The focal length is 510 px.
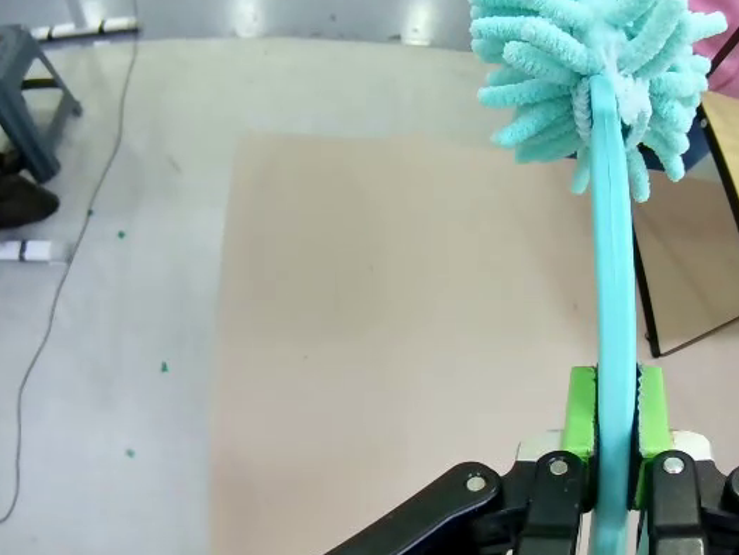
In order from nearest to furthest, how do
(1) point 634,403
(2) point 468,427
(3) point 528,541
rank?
(3) point 528,541 → (1) point 634,403 → (2) point 468,427

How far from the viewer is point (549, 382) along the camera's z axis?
446 mm

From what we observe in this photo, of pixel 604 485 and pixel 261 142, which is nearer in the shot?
pixel 604 485

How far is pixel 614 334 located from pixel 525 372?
0.338 meters

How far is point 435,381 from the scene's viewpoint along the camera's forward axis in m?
0.416

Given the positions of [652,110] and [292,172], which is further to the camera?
[292,172]

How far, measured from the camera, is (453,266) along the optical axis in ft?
1.540

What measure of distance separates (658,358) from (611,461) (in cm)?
47.2

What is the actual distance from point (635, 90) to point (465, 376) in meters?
0.321

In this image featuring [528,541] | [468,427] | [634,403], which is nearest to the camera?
[528,541]

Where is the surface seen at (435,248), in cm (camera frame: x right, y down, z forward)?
(6.2, -2.7, 47.4)

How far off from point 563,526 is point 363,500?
0.301 metres

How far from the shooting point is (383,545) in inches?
3.59

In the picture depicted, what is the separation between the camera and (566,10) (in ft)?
0.438

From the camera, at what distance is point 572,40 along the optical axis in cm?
13.4

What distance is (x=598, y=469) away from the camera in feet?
0.380

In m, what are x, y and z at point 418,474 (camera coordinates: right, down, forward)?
(0.038, 0.154, 0.378)

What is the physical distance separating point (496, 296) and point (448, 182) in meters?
0.131

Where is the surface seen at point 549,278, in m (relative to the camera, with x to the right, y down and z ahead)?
(0.184, 0.001, 0.497)

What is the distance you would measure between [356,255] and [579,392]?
33.1 centimetres

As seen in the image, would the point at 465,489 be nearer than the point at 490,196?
Yes

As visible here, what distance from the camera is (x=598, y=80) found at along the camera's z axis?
5.36 inches

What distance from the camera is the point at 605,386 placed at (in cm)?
12.1
